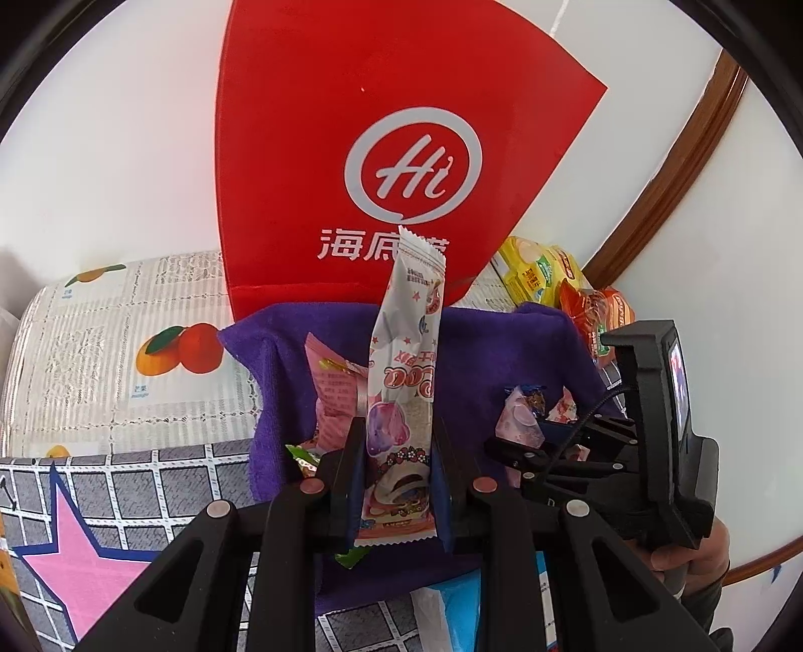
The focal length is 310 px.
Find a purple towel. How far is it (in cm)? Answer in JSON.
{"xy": [486, 351], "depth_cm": 29.6}
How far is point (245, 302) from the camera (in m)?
0.213
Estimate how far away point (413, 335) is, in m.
0.096
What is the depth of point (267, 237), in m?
0.172
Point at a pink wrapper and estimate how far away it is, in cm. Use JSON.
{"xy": [402, 358], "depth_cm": 9.6}
